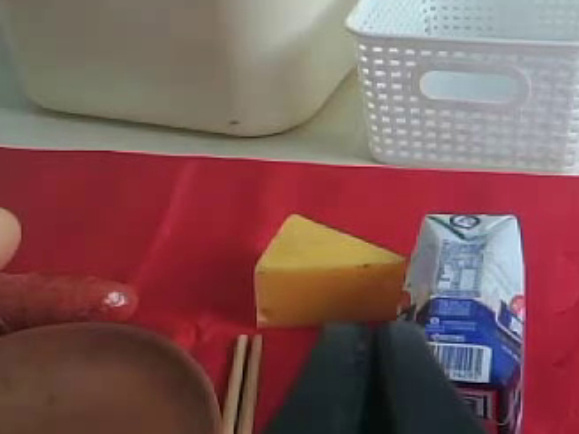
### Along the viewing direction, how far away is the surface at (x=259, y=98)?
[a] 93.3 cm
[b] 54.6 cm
b

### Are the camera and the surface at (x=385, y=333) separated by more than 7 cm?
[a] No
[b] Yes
b

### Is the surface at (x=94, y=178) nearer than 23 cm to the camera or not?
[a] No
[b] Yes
a

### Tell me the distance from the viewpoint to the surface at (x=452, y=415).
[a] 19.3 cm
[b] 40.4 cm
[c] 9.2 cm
c

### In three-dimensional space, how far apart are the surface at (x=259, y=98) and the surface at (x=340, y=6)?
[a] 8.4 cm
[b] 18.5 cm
a

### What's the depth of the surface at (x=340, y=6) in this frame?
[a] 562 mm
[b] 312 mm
a

